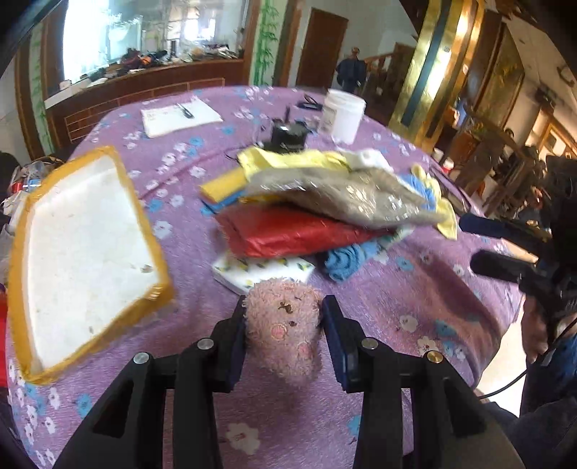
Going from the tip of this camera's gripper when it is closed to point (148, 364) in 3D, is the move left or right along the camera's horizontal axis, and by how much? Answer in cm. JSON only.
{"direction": "left", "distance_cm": 5.1}

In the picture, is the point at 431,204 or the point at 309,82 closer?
the point at 431,204

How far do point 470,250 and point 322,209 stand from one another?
0.306 metres

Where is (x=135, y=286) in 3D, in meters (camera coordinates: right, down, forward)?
(-0.145, 0.041, 0.171)

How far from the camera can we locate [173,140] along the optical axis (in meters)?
0.354

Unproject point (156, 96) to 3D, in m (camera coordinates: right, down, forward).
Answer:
(-0.696, -0.776, 0.830)

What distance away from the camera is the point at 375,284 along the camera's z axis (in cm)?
21.9

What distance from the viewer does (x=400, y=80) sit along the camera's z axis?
8.313ft

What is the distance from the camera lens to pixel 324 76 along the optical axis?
402.2 cm

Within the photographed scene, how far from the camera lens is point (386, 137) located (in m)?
0.530

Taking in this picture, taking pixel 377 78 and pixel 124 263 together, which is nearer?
pixel 124 263

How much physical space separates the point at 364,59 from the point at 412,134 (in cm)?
164.5

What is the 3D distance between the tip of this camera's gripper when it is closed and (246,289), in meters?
0.056

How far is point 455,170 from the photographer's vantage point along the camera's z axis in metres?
2.054

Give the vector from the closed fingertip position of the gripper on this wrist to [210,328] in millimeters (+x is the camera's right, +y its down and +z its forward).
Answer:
(-64, 37, 36)

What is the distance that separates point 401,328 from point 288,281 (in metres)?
0.145

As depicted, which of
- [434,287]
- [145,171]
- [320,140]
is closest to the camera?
[434,287]

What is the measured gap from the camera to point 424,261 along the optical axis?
0.250 metres

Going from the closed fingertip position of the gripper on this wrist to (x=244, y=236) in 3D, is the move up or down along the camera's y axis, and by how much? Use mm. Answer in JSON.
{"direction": "up", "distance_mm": 39}

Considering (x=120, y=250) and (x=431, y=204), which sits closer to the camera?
(x=120, y=250)

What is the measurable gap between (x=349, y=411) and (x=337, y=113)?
47.7 cm

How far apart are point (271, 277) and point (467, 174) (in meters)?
1.288

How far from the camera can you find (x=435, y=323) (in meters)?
0.190

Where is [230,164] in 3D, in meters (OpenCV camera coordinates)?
(-0.087, -0.121, 0.321)

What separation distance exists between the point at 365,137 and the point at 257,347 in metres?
0.571

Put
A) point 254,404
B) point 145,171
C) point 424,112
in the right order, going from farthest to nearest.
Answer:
point 424,112
point 145,171
point 254,404

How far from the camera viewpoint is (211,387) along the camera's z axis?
2.48 inches
